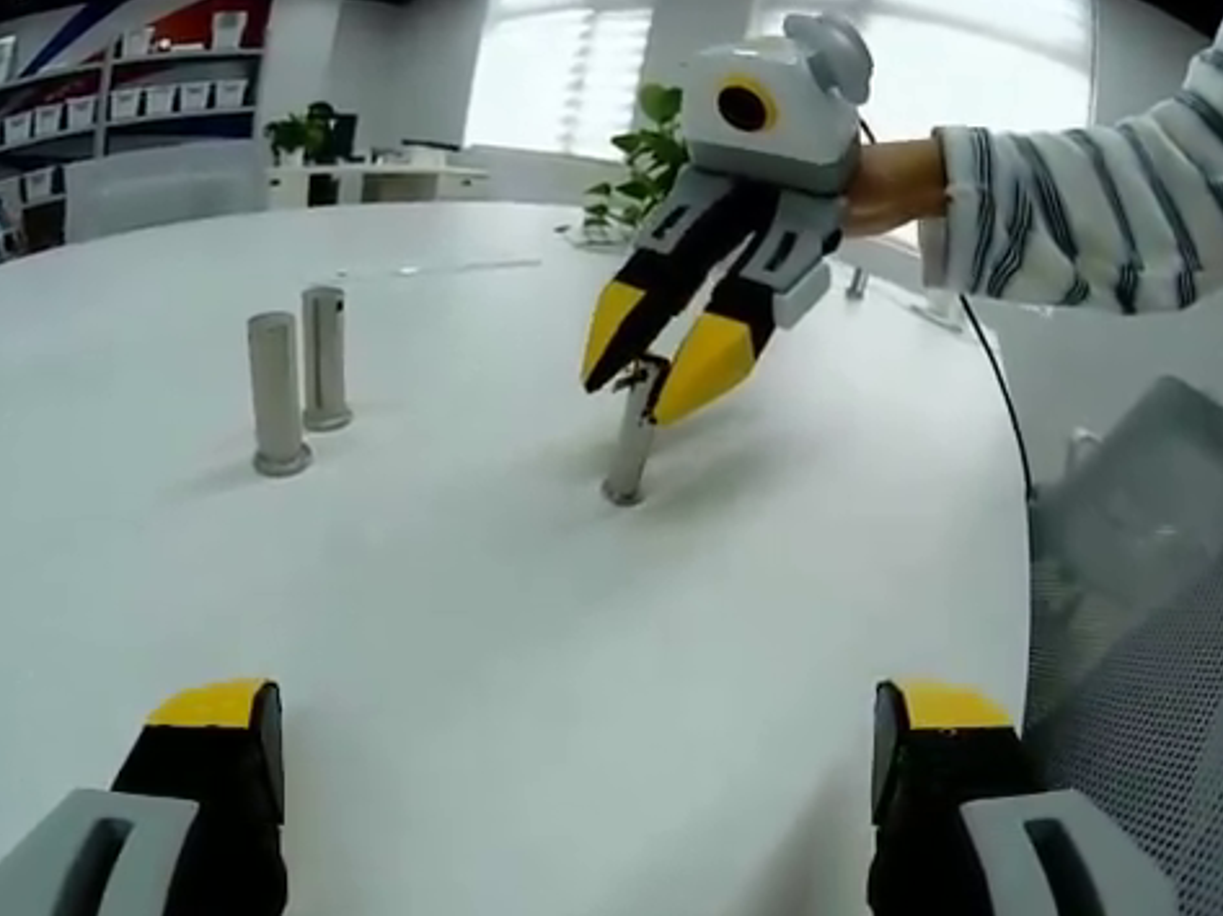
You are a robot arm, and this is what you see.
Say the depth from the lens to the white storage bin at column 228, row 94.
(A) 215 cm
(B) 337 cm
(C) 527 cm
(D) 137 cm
B
